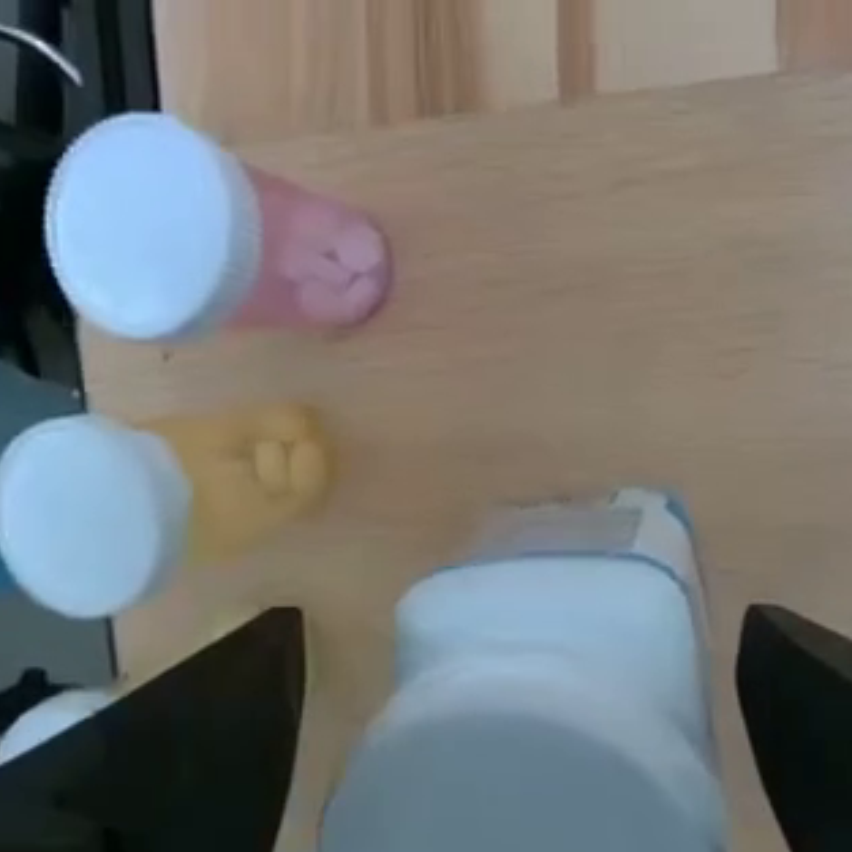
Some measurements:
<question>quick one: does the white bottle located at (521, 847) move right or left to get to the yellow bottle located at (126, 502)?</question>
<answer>Left</answer>
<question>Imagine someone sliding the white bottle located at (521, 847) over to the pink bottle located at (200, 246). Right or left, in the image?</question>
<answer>Left</answer>
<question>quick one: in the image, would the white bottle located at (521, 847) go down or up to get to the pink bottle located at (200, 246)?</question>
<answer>Up</answer>
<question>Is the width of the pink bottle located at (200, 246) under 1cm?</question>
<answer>No</answer>
